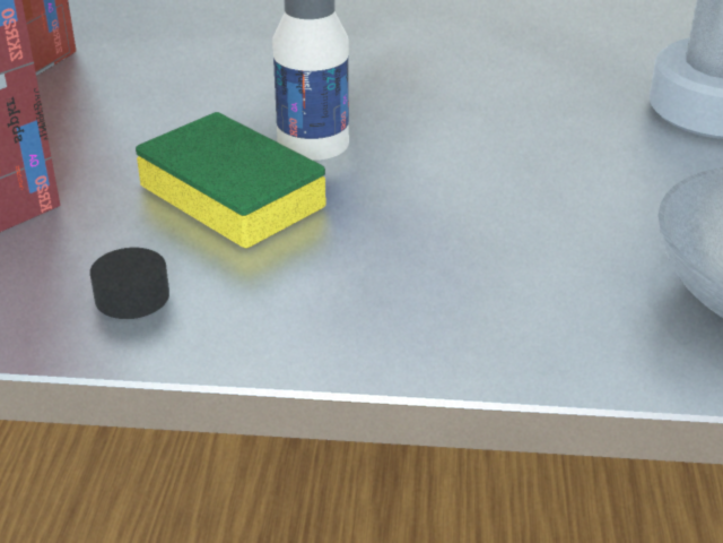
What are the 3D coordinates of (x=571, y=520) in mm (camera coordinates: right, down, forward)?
(270, 321, 1395)

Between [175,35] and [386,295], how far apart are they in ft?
1.184

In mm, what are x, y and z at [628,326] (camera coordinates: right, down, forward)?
(135, 28, 544)

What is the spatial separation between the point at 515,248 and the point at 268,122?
206mm

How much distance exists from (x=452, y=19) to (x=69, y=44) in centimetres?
29.3

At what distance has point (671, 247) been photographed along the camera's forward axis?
1.727 feet

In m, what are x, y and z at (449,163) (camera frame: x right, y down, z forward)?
(0.054, -0.067, 0.674)

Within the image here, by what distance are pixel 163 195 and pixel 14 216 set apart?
83mm

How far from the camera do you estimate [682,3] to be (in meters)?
0.886

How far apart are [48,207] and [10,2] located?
122 millimetres

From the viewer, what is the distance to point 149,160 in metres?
0.627

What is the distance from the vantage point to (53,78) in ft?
2.517

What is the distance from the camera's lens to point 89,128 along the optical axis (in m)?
0.709

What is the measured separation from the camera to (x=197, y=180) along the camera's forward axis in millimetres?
603

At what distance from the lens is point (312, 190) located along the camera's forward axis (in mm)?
615

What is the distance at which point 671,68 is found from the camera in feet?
2.317

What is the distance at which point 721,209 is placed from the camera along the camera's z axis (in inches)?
23.26
